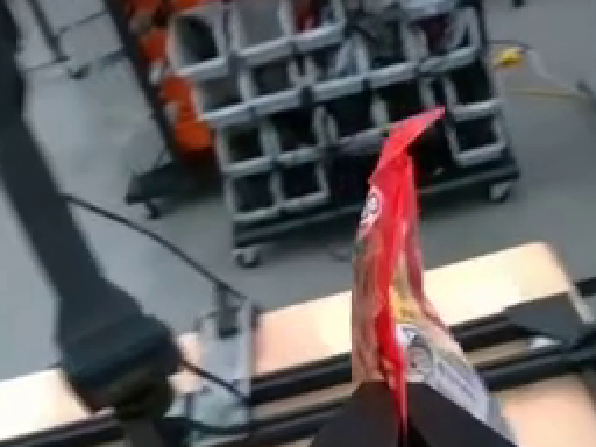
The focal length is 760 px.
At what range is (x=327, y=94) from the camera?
86.25 inches

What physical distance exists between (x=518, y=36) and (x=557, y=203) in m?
1.402

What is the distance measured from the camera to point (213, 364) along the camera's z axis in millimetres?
713

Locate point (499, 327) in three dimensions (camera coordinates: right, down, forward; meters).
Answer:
(0.177, 0.091, 0.651)

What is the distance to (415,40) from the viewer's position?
7.064ft

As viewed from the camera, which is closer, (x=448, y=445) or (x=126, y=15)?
(x=448, y=445)

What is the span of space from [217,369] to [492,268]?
0.287 m

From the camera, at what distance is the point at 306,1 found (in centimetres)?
214.5

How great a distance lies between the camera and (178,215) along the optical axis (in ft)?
9.216

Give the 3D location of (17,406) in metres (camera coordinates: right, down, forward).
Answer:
(-0.290, 0.190, 0.774)

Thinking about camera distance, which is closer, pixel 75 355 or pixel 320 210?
pixel 75 355

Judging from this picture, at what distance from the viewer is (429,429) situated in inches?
3.34

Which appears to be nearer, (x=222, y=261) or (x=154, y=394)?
(x=154, y=394)

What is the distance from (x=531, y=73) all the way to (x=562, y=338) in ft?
8.741

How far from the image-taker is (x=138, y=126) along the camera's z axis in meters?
3.336

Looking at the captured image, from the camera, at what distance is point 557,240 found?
212.1 centimetres

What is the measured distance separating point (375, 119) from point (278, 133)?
29.5 cm
